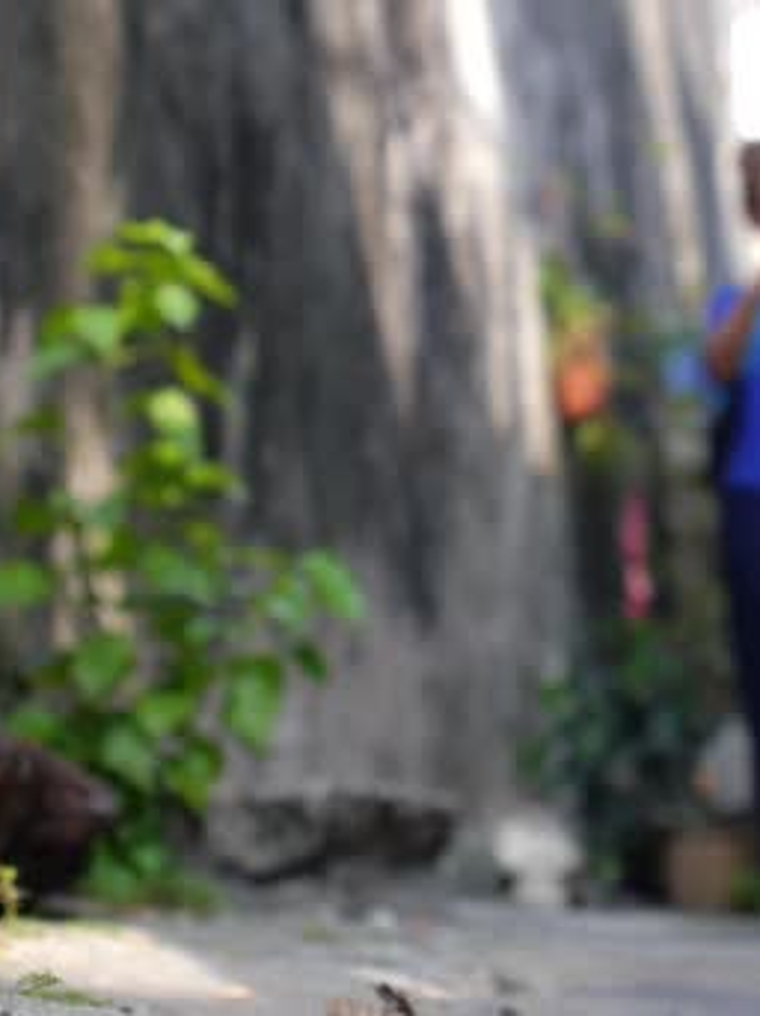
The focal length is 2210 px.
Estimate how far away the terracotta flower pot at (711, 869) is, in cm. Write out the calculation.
Opposite edges: (705, 826), (705, 912)
Real size: about 24.0 cm
Size in the image = 912 - 826 = 86 px
Depth = focal length * real size / size in the image = 2210 * 24.0 / 86 = 616.7 cm
